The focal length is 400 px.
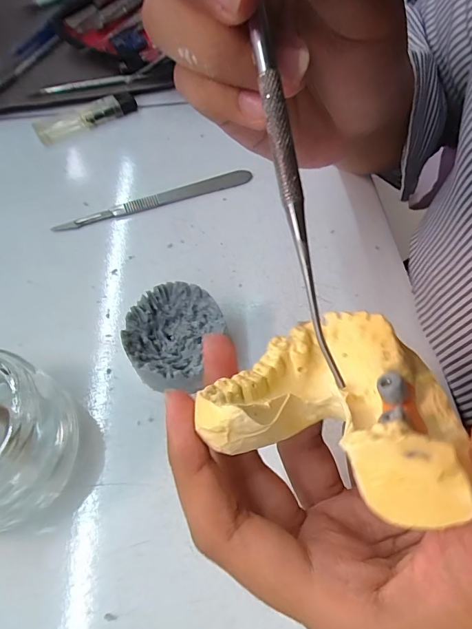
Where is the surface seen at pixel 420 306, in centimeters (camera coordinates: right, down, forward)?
(10.7, -0.5, 23.1)

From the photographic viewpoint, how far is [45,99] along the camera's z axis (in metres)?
0.337

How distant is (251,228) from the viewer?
263 mm

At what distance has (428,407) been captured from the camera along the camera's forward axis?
10.4 cm

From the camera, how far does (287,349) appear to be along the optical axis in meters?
0.130

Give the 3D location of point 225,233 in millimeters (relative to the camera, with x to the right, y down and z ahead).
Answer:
(-7, -53, 260)

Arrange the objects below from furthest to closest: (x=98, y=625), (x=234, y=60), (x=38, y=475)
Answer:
1. (x=38, y=475)
2. (x=98, y=625)
3. (x=234, y=60)

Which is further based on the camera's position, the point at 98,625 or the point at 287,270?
the point at 287,270

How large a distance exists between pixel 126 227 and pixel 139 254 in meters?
0.025

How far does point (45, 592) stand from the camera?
16.5 cm

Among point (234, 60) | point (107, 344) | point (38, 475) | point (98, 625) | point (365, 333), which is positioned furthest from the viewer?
point (107, 344)

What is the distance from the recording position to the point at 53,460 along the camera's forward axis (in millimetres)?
187

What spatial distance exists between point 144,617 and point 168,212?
22.2 centimetres

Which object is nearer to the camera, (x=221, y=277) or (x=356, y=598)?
(x=356, y=598)

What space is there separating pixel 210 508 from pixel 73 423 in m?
0.114

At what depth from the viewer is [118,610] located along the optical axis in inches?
6.36

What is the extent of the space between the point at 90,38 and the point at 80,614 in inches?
16.78

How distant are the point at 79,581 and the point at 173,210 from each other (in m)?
0.213

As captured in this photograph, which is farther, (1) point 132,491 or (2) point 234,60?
(1) point 132,491

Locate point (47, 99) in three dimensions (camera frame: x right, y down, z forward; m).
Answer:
(-0.159, -0.182, 0.338)

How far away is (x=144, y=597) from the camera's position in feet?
0.540

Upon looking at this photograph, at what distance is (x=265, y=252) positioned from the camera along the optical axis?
0.251m

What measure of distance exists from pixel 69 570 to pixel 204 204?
0.219 meters
